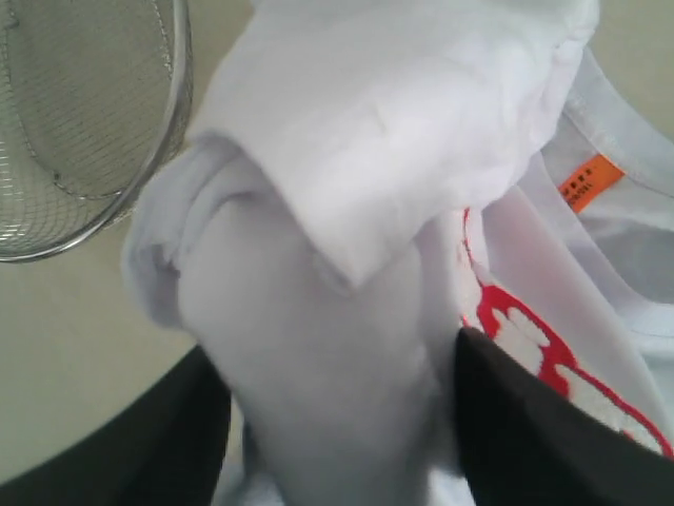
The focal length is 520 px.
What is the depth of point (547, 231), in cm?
25.1
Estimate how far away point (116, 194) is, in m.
0.333
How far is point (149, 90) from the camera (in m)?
0.339
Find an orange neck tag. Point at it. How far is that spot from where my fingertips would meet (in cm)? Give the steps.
Where the fingertips would meet: pixel (342, 377), depth ≈ 12.0 cm
Orange neck tag: pixel (590, 182), depth ≈ 24.8 cm
Forward = object depth − fingertip depth = 24.8 − 12.0 = 12.8 cm
Right of the fingertips ≈ 11.9 cm
Down from the fingertips ≈ -5.7 cm
Total distance = √(forward² + right² + down²) = √(12.8² + 11.9² + (-5.7)²) = 18.4 cm
